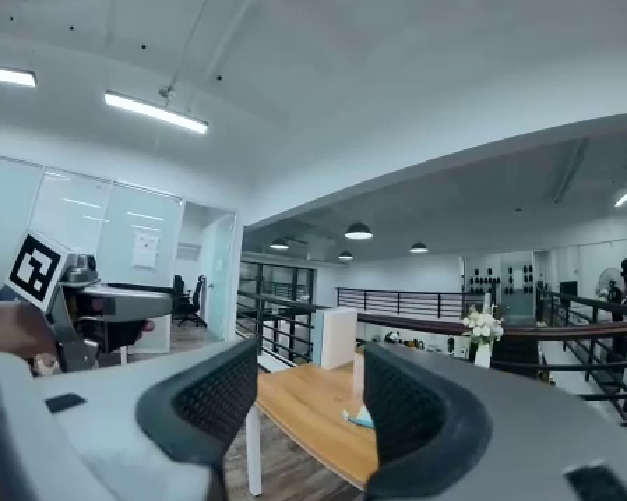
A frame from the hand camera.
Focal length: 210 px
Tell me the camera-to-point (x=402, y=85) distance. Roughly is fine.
1.5 m
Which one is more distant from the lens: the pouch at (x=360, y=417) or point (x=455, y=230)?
point (x=455, y=230)
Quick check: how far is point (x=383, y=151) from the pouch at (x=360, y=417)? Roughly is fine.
1.8 m
